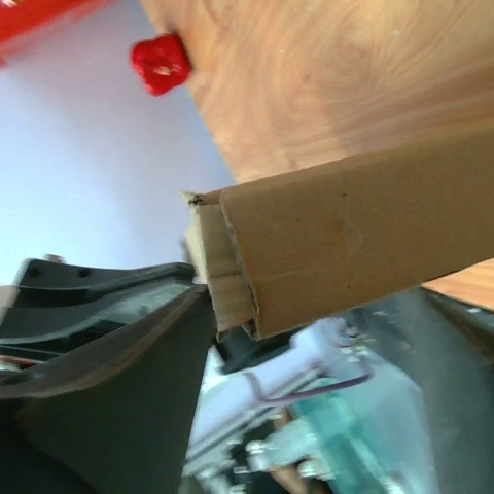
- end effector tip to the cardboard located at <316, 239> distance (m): 0.06
